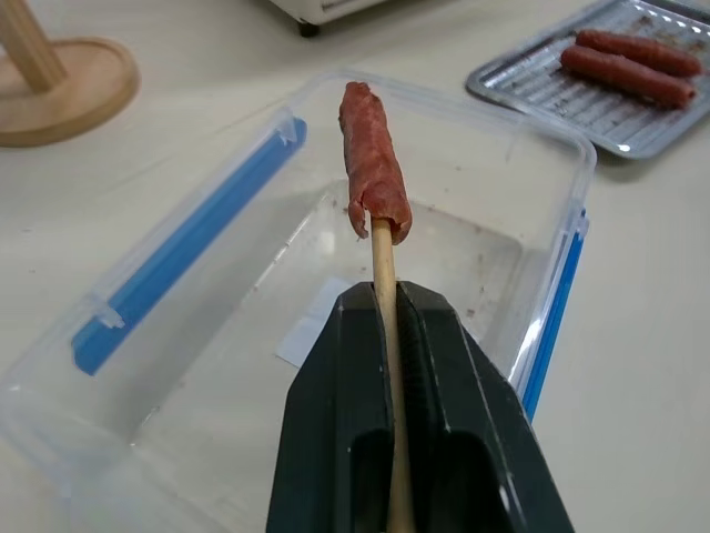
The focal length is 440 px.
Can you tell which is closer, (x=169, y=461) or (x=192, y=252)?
(x=169, y=461)

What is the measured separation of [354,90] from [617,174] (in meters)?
0.16

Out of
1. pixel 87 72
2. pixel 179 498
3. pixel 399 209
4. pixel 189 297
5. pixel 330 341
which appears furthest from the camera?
pixel 87 72

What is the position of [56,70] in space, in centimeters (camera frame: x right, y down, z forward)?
(-22.2, -15.1, 32.5)

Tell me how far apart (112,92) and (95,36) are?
0.428 feet

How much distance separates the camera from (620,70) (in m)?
0.29

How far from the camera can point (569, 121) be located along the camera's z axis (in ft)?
0.89

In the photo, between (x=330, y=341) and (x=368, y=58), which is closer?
(x=330, y=341)

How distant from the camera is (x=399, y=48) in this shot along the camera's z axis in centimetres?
34.1

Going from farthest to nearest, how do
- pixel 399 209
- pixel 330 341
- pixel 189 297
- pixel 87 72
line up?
1. pixel 87 72
2. pixel 189 297
3. pixel 399 209
4. pixel 330 341

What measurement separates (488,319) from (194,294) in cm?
14.0

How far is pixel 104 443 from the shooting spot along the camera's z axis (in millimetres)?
174

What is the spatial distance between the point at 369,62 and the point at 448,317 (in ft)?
1.00

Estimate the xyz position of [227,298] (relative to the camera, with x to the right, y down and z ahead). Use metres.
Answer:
(-0.059, 0.013, 0.211)

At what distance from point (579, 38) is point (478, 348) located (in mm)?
356

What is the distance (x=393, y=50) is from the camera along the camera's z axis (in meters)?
0.34

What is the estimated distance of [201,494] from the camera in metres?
0.16

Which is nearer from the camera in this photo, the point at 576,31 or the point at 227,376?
the point at 227,376

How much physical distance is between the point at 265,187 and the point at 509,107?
0.17 meters

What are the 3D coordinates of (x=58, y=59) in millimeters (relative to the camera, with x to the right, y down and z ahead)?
(-222, -160, 328)

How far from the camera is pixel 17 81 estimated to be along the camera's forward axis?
1.095 ft

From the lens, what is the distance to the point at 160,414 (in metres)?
0.18

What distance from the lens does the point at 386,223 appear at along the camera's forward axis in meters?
0.12
